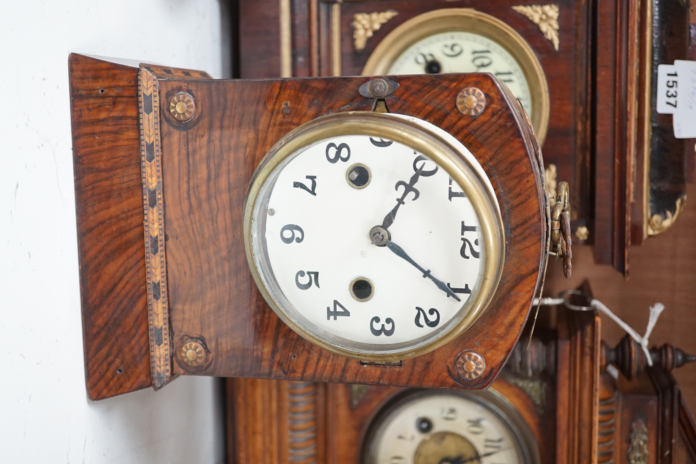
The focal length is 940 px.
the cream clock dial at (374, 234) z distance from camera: 22 inches.
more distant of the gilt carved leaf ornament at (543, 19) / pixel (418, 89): The gilt carved leaf ornament at (543, 19).
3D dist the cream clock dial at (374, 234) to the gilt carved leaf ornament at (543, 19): 13 inches.
